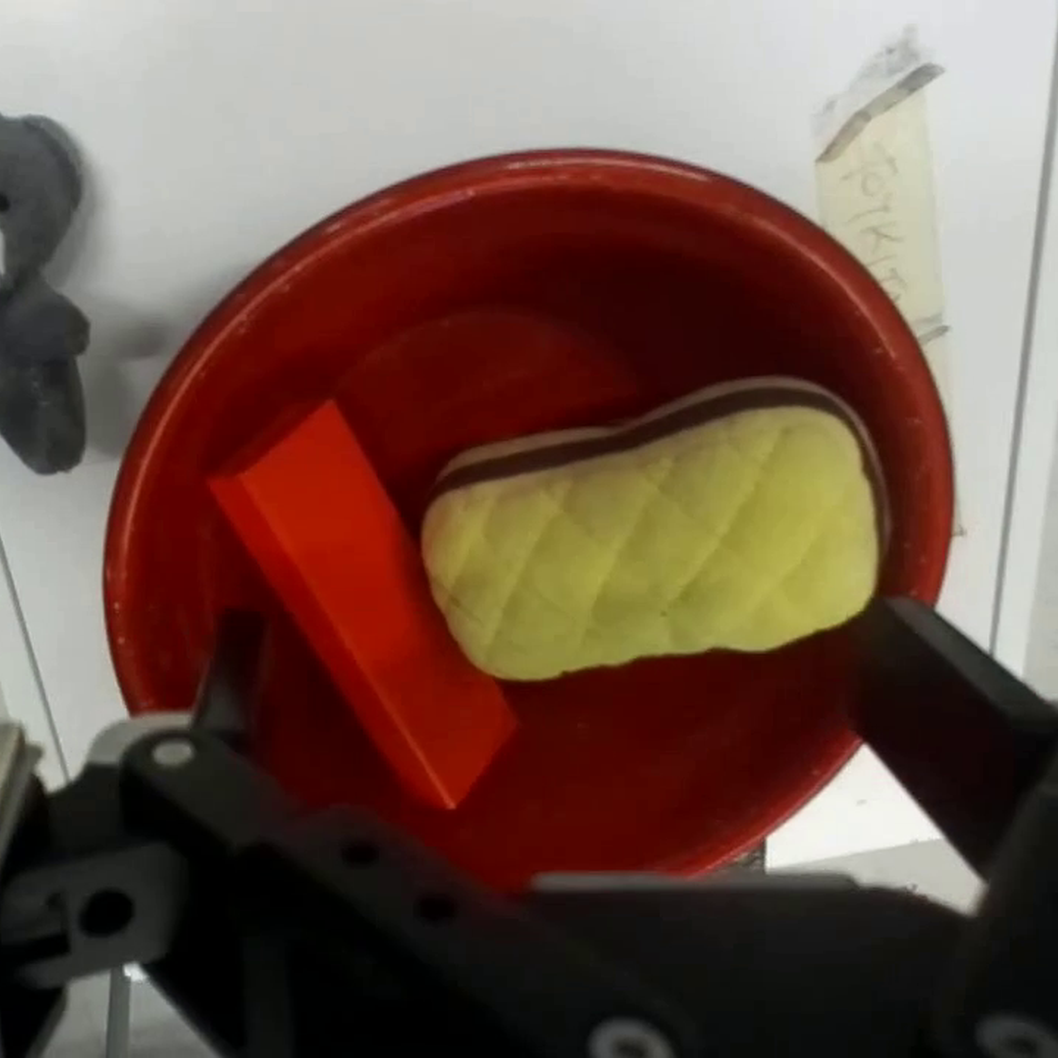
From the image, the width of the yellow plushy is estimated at 4.5 centimeters.
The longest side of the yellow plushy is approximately 8.4 centimeters.
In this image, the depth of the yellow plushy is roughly 19.5 centimeters.
